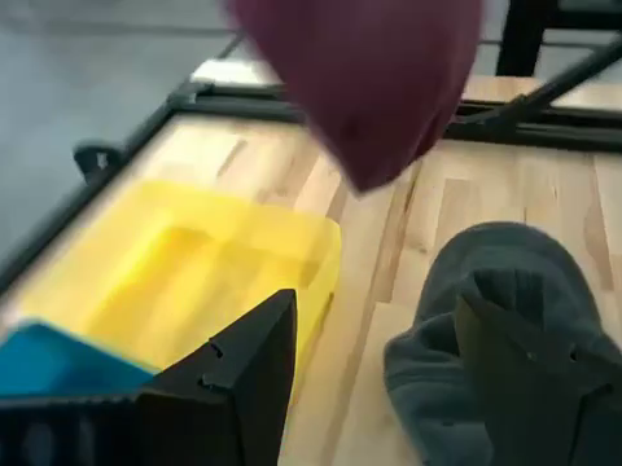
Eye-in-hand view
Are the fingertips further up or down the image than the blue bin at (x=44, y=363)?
Up

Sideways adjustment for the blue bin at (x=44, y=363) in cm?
Left 28 cm

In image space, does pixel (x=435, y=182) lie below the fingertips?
No

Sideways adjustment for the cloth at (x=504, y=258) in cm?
Right 14 cm

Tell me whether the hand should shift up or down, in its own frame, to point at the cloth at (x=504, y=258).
Down

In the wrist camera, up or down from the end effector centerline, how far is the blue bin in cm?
Down 18 cm

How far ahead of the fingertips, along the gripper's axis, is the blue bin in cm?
About 21 cm

